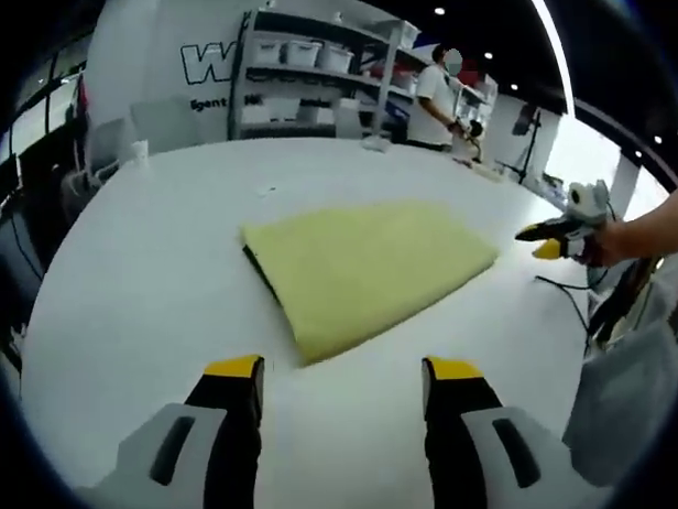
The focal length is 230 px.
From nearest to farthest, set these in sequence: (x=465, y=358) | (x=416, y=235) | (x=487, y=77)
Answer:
(x=465, y=358), (x=416, y=235), (x=487, y=77)

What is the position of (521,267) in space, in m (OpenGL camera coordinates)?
(0.348, -0.024, -0.347)

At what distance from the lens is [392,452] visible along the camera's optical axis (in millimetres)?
118

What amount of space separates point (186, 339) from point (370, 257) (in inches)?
8.97

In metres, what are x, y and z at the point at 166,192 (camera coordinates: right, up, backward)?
(-0.364, 0.130, -0.381)

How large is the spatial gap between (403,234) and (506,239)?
295mm

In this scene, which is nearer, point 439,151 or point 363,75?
point 439,151

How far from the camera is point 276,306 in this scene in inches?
8.45

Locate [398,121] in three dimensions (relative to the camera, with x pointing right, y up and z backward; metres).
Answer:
(0.906, 2.048, -3.107)

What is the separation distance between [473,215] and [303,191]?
41.1 cm

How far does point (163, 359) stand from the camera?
0.463 feet

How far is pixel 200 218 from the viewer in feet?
1.034

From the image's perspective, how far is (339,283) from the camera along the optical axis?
0.247 m

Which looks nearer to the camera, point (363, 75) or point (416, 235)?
point (416, 235)

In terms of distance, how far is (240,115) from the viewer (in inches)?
62.69

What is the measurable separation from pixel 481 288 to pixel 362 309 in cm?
18.5

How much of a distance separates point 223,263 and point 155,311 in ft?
0.327

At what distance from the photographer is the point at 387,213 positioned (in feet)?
1.324

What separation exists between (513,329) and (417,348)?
14.8 cm

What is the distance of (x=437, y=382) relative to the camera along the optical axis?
0.080 metres

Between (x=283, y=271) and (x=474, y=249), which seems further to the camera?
(x=474, y=249)

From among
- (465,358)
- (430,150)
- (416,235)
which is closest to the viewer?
(465,358)

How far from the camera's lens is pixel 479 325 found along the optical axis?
0.741ft
